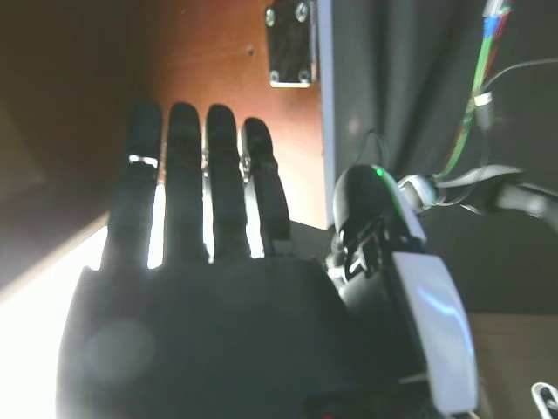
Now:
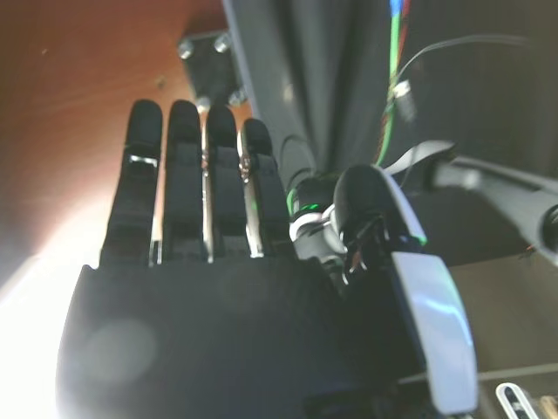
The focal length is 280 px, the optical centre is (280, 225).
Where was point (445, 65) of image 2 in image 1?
[526, 103]
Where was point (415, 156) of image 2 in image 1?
[482, 174]
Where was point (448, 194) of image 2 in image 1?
[507, 233]
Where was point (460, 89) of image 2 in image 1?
[537, 128]
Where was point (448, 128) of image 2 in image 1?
[518, 165]
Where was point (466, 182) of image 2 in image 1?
[530, 206]
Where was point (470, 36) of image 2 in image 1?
[556, 78]
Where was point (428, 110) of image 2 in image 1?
[501, 143]
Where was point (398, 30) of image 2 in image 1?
[487, 51]
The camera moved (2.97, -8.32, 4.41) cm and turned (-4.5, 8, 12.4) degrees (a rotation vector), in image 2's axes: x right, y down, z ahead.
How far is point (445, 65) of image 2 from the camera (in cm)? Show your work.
Same point in image 1: (526, 103)
Lens distortion: too large to triangulate
Estimated depth ≈ 65.6 cm
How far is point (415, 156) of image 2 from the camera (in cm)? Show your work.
Same point in image 1: (482, 174)
Lens distortion: too large to triangulate
Estimated depth ≈ 48.1 cm
